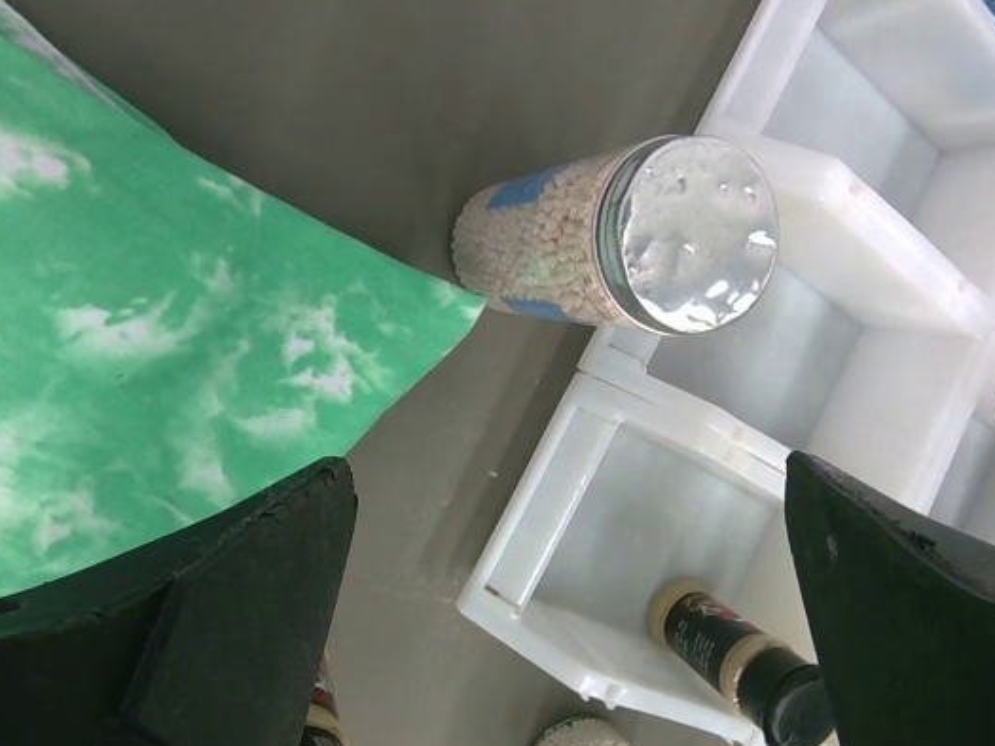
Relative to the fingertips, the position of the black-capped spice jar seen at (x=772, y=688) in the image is lower.
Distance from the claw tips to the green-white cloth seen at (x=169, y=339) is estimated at 18cm.
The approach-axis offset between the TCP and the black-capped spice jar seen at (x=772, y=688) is 2cm.
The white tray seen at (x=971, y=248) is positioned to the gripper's right.
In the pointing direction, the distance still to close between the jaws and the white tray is 23cm.
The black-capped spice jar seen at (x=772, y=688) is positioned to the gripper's right.
